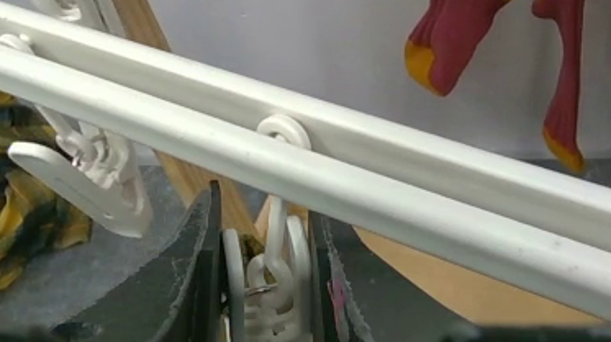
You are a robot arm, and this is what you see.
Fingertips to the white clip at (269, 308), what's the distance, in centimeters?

2.5 cm

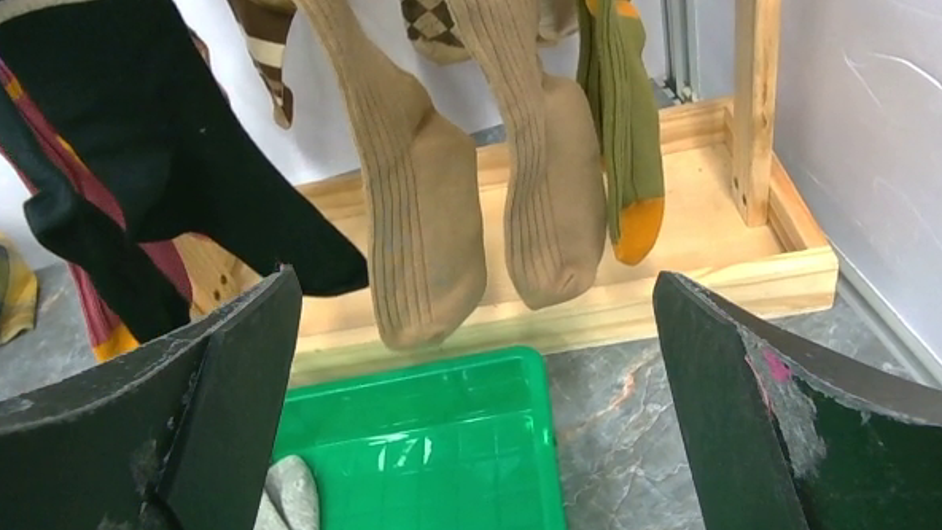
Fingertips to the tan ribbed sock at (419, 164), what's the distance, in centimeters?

17.7 cm

